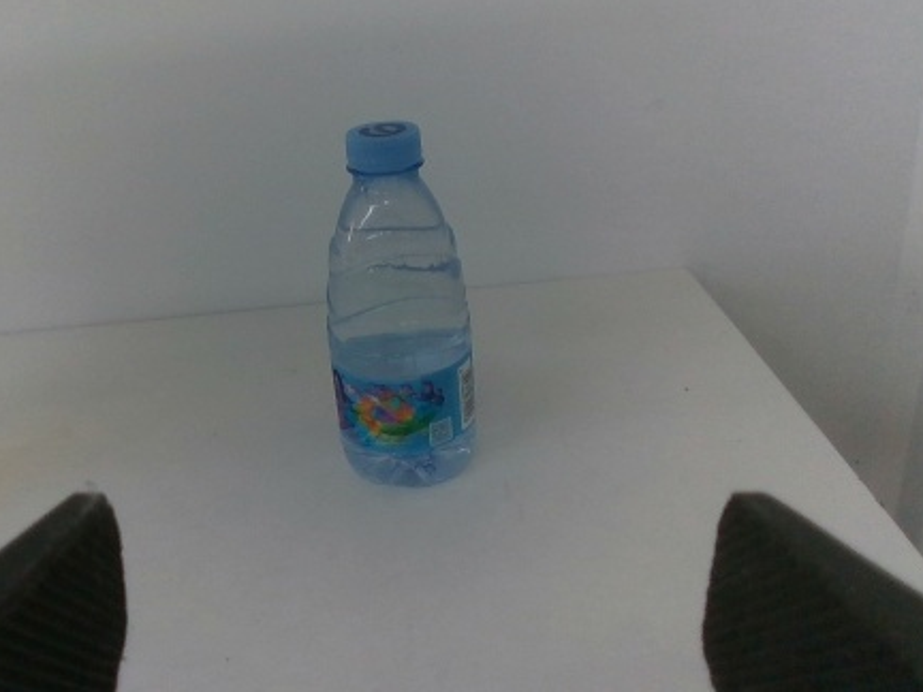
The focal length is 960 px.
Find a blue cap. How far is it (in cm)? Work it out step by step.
Position in the image: (383, 150)
Edges: (347, 148), (421, 148)
Apparent span = 421 − 347 = 74 px
Physical span ≈ 3.1 cm
Distance = focal length × physical span / apparent span = 960 × 3.1 / 74 = 40.2 cm
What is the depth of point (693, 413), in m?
0.49
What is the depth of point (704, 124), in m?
0.61
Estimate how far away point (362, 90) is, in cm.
60.3
